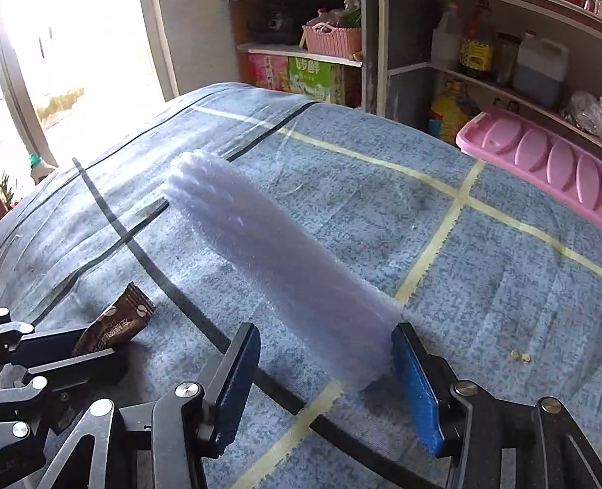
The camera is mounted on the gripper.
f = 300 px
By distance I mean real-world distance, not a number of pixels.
What is the distance between point (545, 89) and point (143, 356), measured point to point?

Looks like 103.5 centimetres.

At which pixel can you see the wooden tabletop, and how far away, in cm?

The camera can't see the wooden tabletop from here.

Between point (546, 214) and point (392, 345), what's closest to the camera?

Going with point (392, 345).

What's the depth to the white foam roll seen at (275, 259)?

10.3 centimetres from the camera.

